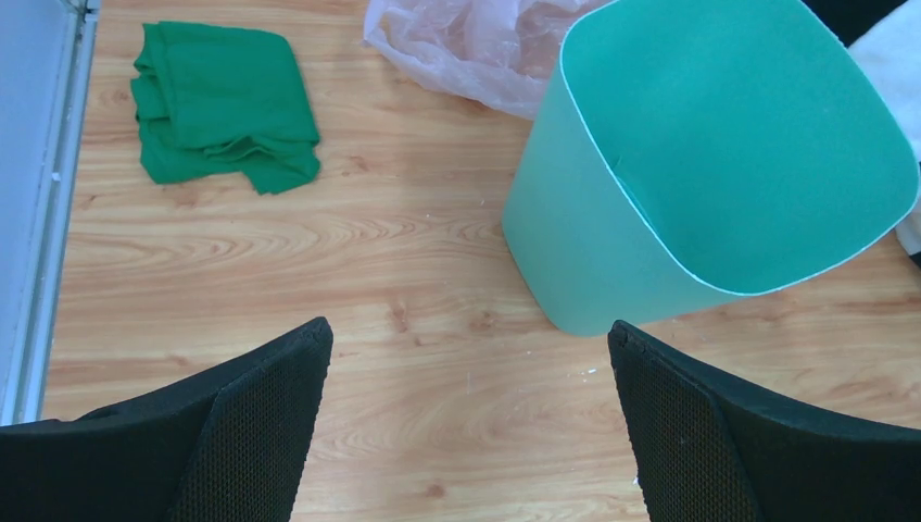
teleop here, will the small dark green folded cloth fit between the pads at 40 centimeters open?
Yes.
If I'm looking through this camera, how far away is the small dark green folded cloth? Tell me briefly.
The depth is 47.9 centimeters.
